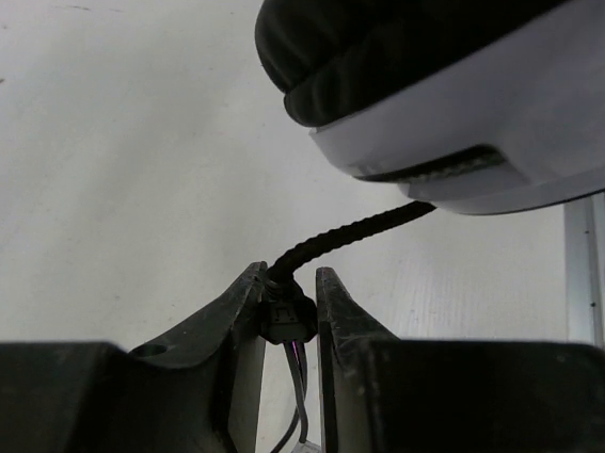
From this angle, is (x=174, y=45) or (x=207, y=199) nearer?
(x=207, y=199)

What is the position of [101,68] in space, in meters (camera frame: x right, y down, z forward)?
(-0.180, -0.142, 0.375)

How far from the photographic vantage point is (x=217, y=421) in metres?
0.078

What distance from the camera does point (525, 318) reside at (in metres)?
0.276

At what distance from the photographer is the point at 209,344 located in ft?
0.260

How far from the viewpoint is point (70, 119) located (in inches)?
13.60

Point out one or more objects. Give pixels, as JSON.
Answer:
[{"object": "headphones", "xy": [508, 118]}, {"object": "black cord", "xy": [349, 232]}]

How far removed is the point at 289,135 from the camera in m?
0.344

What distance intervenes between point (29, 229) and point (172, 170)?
4.22 inches

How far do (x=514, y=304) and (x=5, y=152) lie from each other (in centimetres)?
39.5

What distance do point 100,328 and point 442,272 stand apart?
0.228 m

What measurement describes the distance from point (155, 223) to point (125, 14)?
0.807 ft

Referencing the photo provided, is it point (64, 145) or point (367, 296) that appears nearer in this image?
point (367, 296)

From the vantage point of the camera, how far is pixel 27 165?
322 mm

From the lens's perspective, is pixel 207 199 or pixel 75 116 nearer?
pixel 207 199

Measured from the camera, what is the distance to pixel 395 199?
1.042ft

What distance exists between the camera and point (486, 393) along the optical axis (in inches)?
1.25

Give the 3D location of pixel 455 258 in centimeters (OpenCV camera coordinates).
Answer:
(10.8, 2.3, 29.5)
